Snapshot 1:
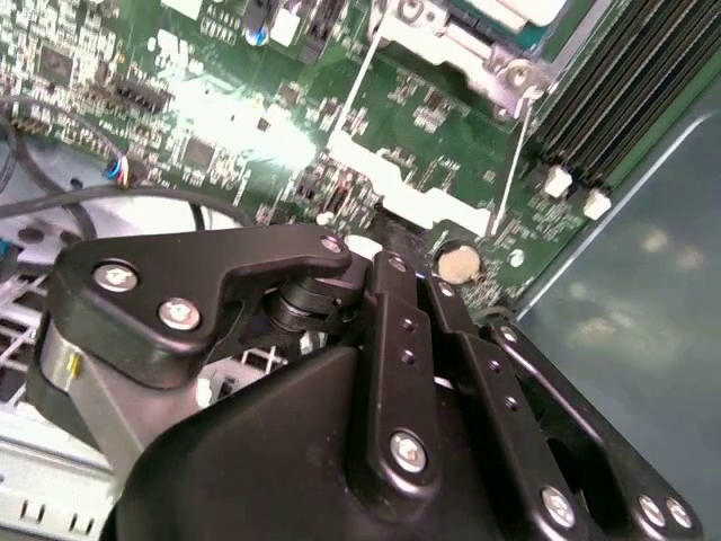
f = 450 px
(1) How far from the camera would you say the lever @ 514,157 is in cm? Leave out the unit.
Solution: 18.3
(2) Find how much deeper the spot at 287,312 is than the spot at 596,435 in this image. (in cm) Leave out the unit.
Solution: 2.0
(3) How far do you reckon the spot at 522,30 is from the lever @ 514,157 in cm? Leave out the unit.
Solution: 4.8
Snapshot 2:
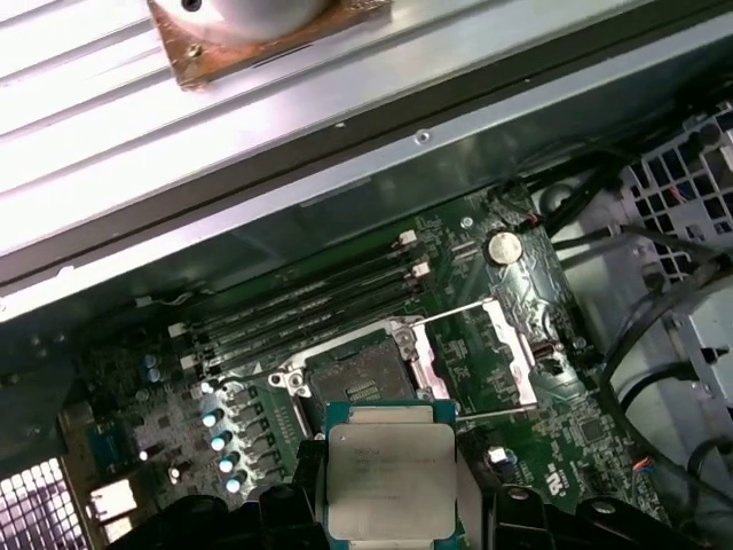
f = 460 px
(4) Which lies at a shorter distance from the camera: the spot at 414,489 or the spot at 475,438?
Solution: spot at 414,489
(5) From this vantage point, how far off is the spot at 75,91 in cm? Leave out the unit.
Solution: 31.6
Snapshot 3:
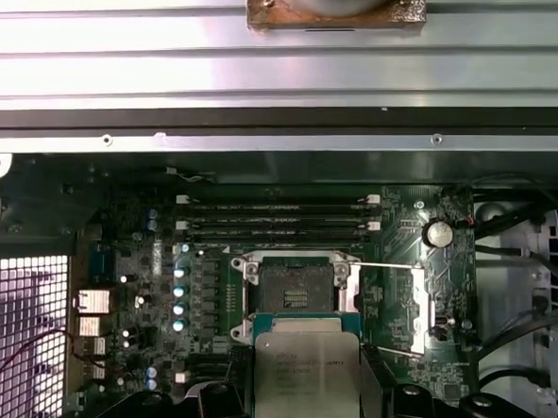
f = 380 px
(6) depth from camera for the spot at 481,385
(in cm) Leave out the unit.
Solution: 28.7
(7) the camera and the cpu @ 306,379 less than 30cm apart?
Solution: yes
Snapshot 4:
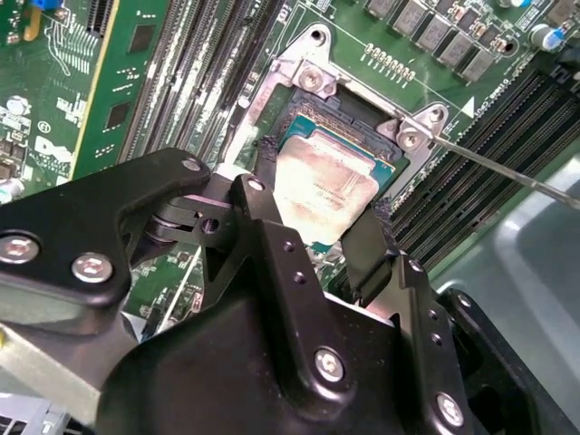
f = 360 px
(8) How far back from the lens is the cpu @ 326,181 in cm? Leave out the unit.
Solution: 14.2
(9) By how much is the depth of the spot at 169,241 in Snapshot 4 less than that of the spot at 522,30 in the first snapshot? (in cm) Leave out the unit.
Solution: 5.1
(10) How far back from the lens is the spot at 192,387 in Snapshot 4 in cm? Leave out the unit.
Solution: 5.4
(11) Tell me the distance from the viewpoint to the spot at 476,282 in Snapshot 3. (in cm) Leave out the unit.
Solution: 30.5
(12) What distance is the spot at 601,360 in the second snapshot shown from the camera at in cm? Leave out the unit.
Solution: 27.4
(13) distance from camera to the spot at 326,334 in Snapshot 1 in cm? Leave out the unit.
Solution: 11.8
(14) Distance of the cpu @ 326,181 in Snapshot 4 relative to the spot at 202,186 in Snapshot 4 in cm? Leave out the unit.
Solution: 5.4
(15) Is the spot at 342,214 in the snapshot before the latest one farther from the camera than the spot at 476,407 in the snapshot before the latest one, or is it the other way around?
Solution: spot at 342,214 in the snapshot before the latest one
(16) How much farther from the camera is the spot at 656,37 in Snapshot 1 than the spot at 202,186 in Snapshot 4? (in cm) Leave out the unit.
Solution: 5.2
